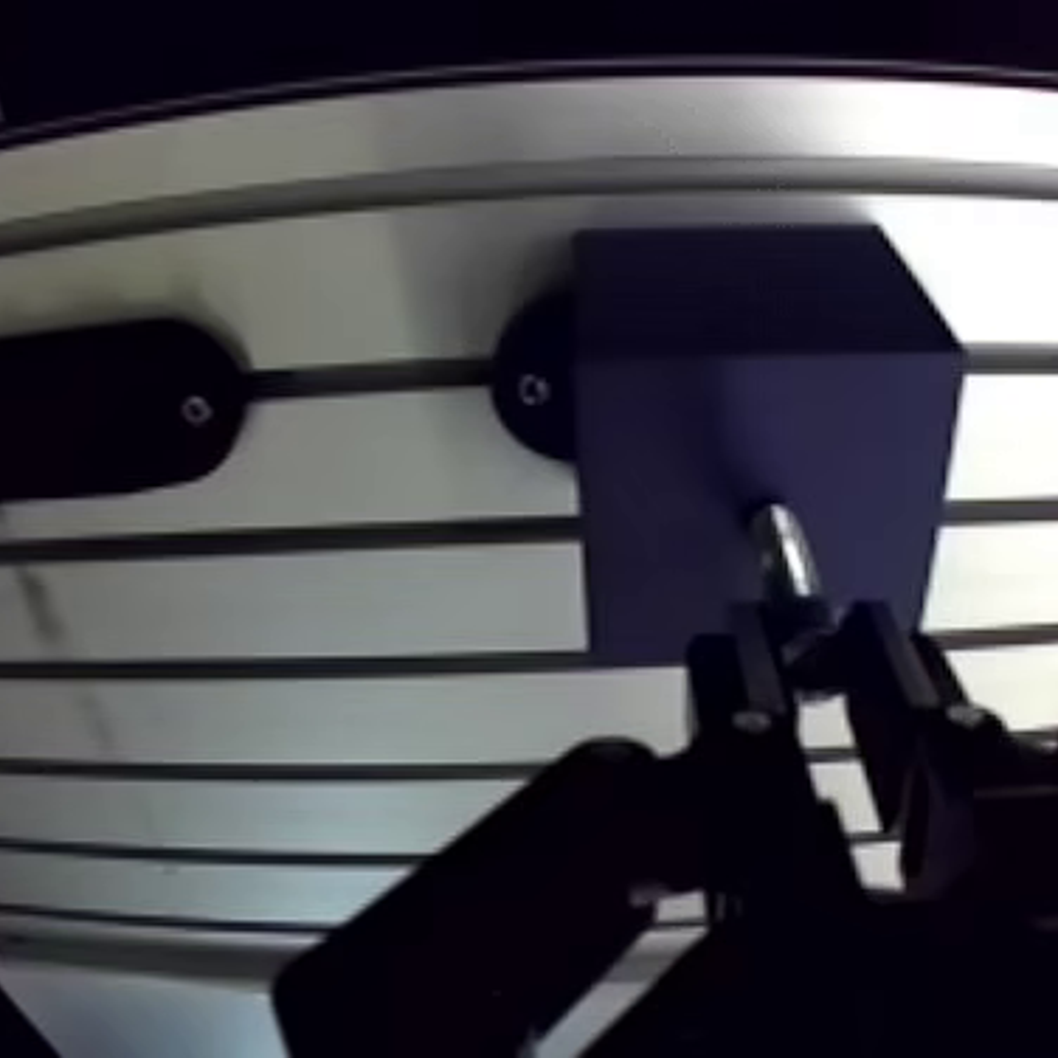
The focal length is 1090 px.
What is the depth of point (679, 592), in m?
0.225
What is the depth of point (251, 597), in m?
0.313
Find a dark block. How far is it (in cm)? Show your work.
Position in the image: (755, 367)
Endpoints: (571, 448), (951, 437)
Size in the image = √((951 - 571)² + (448 - 437)²) = 380 px
Physical size ≈ 7.4 cm
Depth = focal length · physical size / size in the image = 1090 · 7.4 / 380 = 21.2 cm
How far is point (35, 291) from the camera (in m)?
0.250
